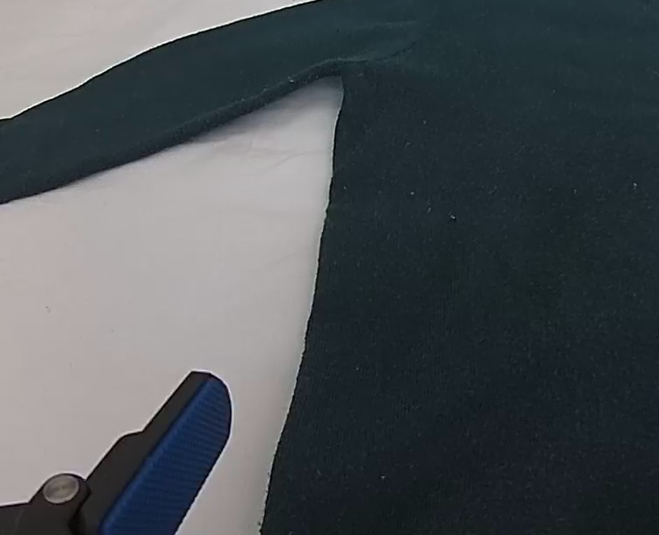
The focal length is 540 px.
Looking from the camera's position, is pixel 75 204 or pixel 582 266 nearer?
pixel 582 266

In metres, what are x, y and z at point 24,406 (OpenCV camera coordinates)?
(-0.162, 0.074, 0.243)

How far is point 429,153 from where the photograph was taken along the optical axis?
0.278 metres

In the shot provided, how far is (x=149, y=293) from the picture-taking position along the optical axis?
0.272 metres

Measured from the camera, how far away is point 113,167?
0.337 metres

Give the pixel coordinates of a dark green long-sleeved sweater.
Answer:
(583, 241)

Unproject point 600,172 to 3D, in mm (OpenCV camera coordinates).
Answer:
(140, -49, 252)

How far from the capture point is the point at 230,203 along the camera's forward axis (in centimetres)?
30.1

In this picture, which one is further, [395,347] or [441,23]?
[441,23]

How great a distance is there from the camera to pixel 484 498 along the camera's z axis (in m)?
0.175

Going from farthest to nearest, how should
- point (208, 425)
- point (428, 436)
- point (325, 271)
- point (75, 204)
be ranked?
point (75, 204) > point (325, 271) > point (428, 436) > point (208, 425)

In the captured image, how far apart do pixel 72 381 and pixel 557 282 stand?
9.37 inches

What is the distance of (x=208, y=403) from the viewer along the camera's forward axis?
11.3cm

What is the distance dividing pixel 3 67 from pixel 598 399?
23.51 inches

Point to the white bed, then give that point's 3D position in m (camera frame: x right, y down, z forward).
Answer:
(97, 311), at (-0.125, 0.025, 0.270)

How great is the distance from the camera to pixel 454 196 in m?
0.258

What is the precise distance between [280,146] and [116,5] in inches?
13.49

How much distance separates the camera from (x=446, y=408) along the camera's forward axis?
0.649 ft

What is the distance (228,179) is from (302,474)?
0.181m
